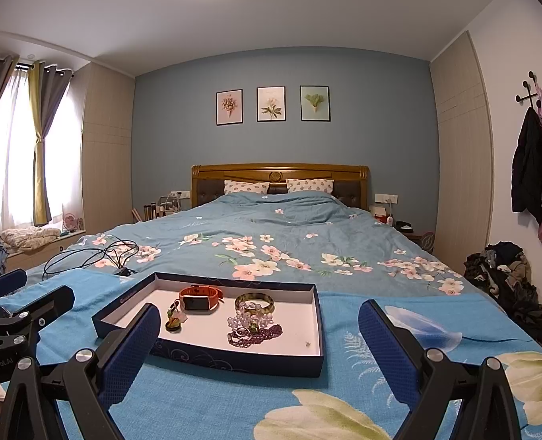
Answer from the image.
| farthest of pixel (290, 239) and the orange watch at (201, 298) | pixel (290, 239) |
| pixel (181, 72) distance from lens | 2.40 metres |
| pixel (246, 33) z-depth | 1.91 metres |
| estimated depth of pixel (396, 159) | 2.20 metres |
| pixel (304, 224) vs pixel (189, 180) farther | pixel (189, 180) |
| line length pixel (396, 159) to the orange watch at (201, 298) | 2.43 metres |
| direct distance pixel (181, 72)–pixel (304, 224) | 2.37 metres |
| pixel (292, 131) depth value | 2.33 metres |
